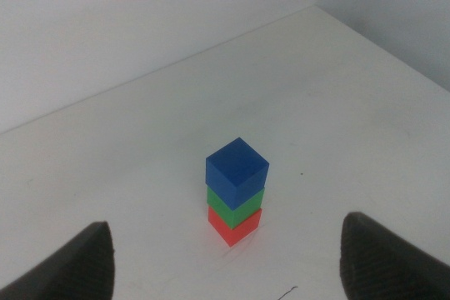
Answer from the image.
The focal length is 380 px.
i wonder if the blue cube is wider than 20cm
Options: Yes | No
No

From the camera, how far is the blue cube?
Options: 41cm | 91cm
41cm

